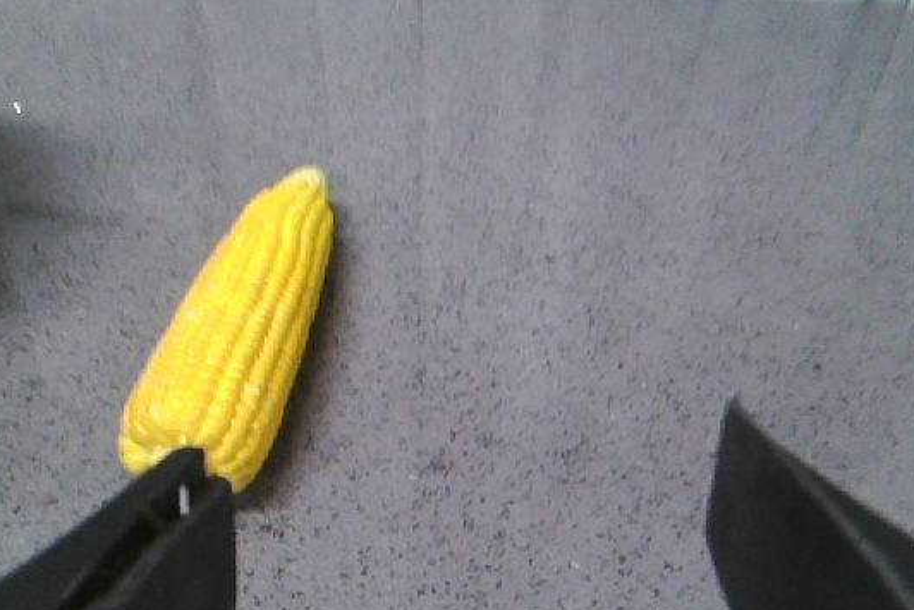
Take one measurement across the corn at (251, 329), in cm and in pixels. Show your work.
Physical size ≈ 5.0 cm
Edge pixels: (180, 306), (307, 348)
Size in pixels = sqrt((307 - 180)^2 + (348 - 306)^2) = 134 px
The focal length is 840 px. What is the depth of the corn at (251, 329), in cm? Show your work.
Distance = focal length * physical size / size in pixels = 840 * 5.0 / 134 = 31.3 cm
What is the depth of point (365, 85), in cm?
54.3
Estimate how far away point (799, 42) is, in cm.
61.5
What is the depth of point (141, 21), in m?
0.603
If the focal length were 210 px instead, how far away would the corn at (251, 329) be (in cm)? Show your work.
Distance = focal length * physical size / size in pixels = 210 * 5.0 / 134 = 7.8 cm
